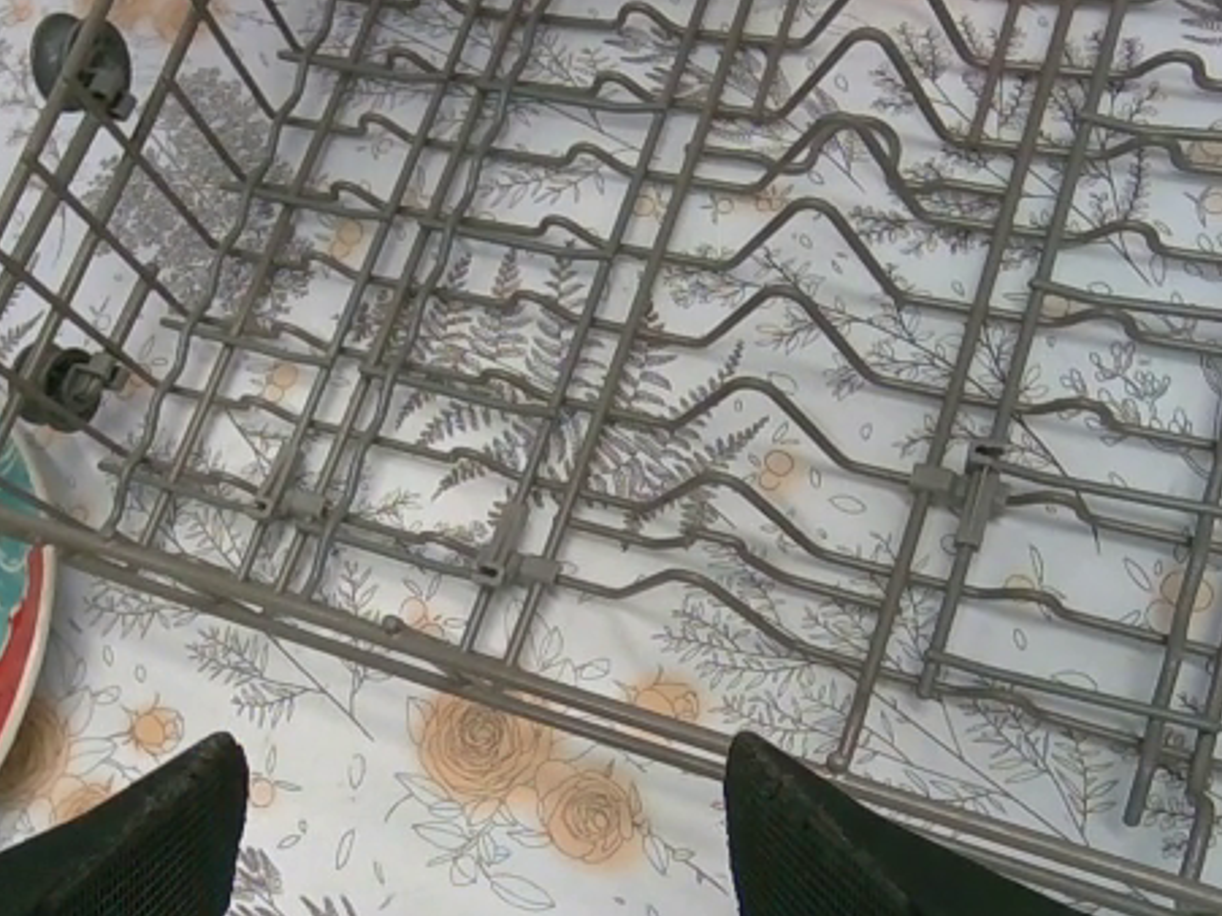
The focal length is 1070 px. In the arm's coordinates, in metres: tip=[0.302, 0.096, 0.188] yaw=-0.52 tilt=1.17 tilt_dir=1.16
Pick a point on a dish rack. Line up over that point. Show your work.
Dish rack: at (835, 334)
Where the gripper would land: (637, 847)
Offset right in the image ≈ 0.067 m
Offset up in the image ≈ 0.141 m
Image right, in the arm's axes = (cos(yaw), sin(yaw)) = (cos(-0.52), sin(-0.52)) = (0.868, -0.497)
Image up, in the arm's axes = (-sin(yaw), cos(yaw)) = (0.497, 0.868)
Move = offset right × image right + offset up × image up = 0.067 × (0.868, -0.497) + 0.141 × (0.497, 0.868) = (0.128, 0.089) m
Goal = tip + move = (0.302, 0.096) + (0.128, 0.089) = (0.430, 0.185) m
Length of the move = √(0.128² + 0.089²) = 0.156 m
Lined up before moving (within 0.02 m)? 0.156 ≥ 0.02, so no
